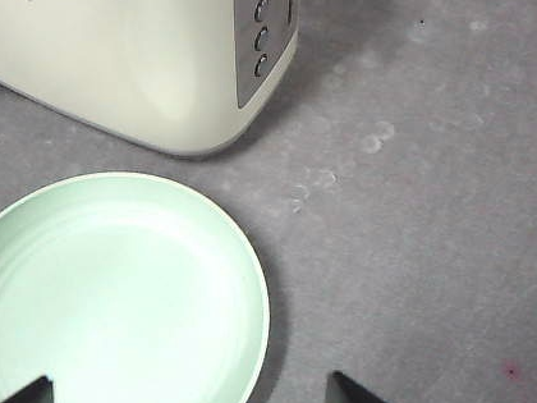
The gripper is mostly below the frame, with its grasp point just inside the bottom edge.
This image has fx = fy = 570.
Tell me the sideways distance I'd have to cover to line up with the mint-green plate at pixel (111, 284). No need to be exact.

left 5 cm

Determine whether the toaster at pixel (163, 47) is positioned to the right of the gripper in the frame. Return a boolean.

false

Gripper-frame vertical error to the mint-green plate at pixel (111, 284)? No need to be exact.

down 8 cm

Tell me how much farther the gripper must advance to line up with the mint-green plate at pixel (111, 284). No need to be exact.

approx. 23 cm

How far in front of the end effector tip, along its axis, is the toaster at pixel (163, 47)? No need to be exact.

approx. 22 cm

